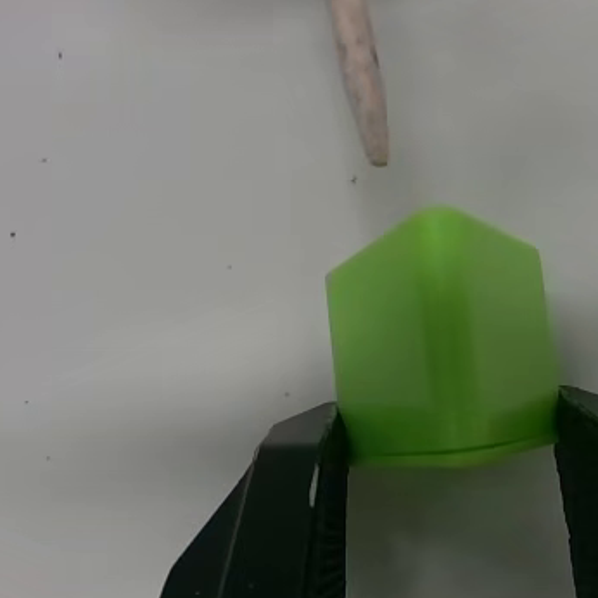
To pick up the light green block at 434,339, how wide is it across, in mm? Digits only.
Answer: 30
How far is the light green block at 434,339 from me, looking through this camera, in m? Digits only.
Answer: 0.078
